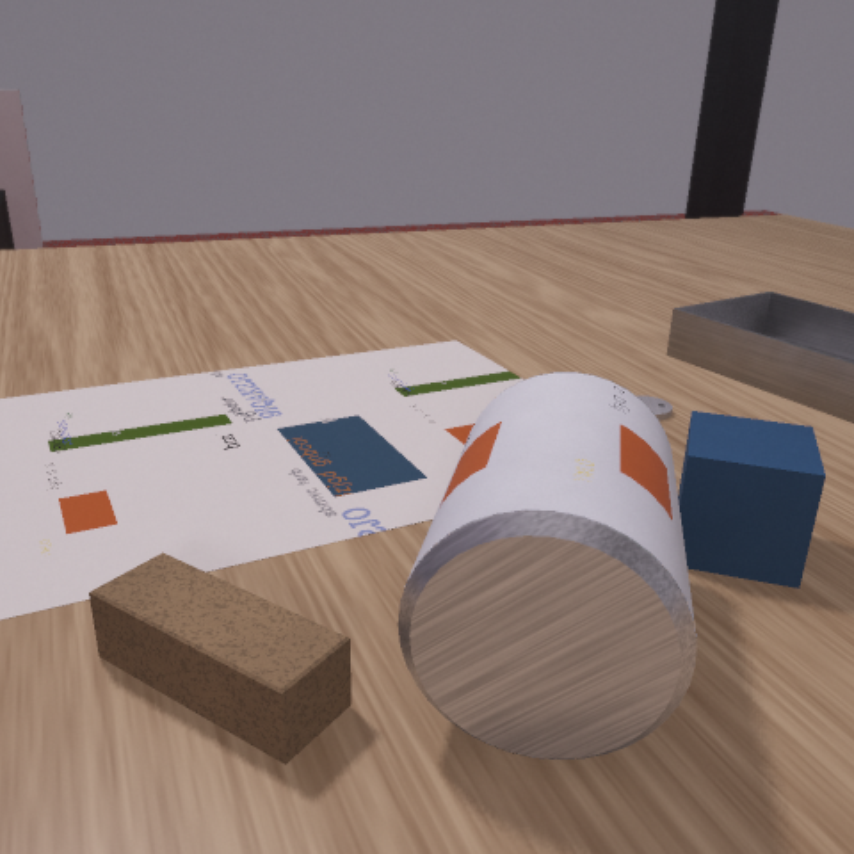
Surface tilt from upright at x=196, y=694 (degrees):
0 degrees
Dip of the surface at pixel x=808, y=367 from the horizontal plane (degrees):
90 degrees
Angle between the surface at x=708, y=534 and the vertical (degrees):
0 degrees
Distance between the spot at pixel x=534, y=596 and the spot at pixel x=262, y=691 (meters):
0.074 metres
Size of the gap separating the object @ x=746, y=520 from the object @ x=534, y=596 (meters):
0.007 metres
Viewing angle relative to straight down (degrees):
67 degrees
